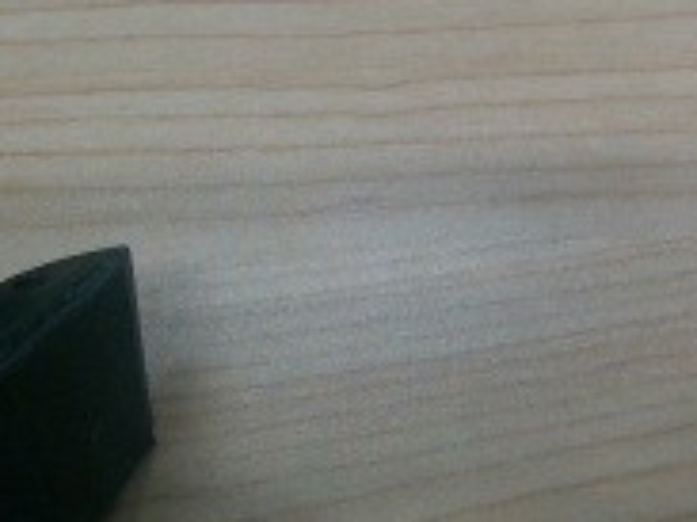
Please determine whether the point at column 668, row 363 is closer to the camera than the point at column 500, row 59. Reply YES or NO.

YES

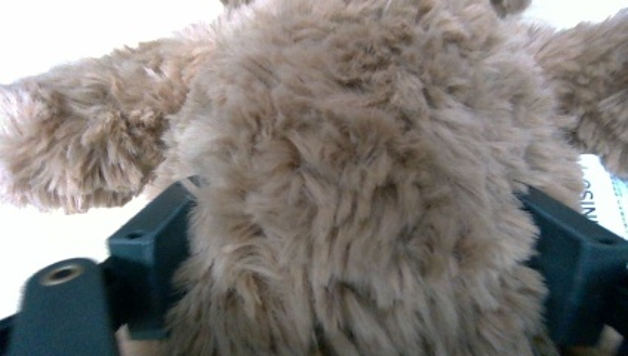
Please determine whether the point at column 73, row 236 is closer to the camera than the point at column 116, row 31. Reply YES or NO.

YES

